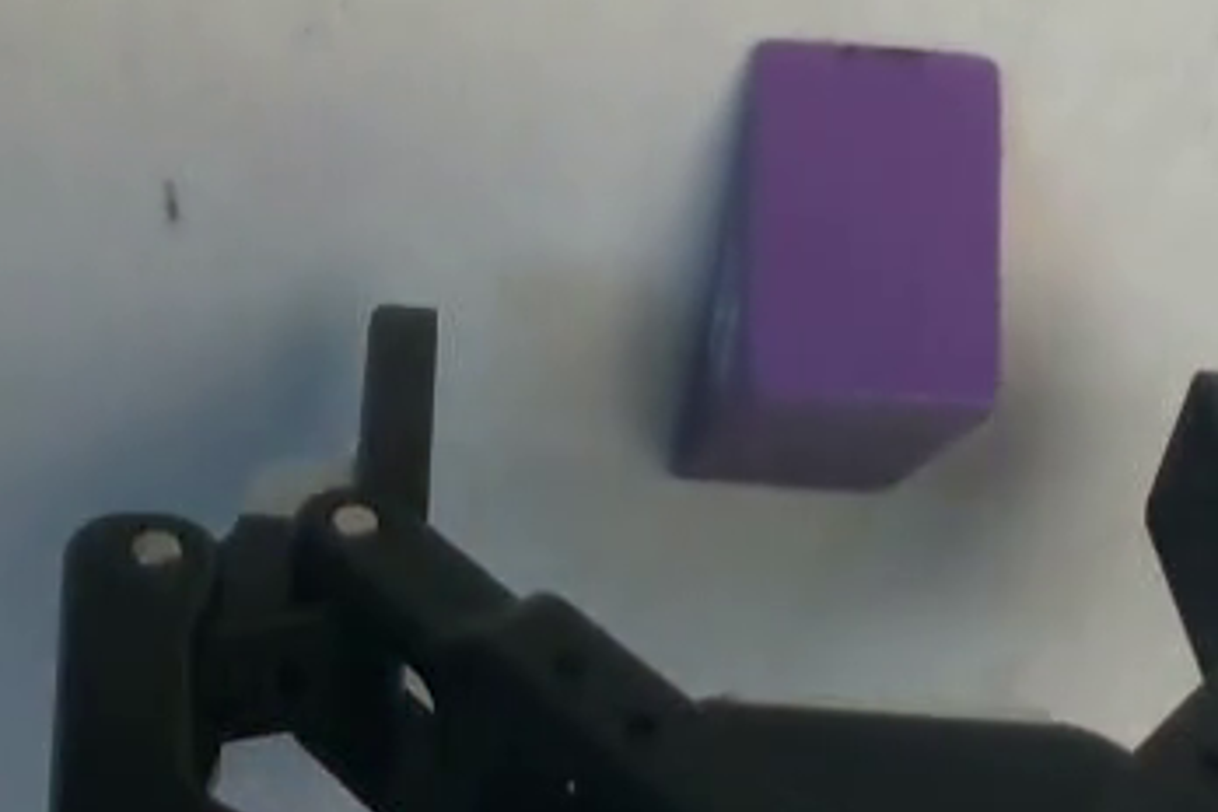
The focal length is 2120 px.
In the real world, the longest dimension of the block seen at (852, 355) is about 5.3 cm.
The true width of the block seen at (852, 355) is 3.1 cm.
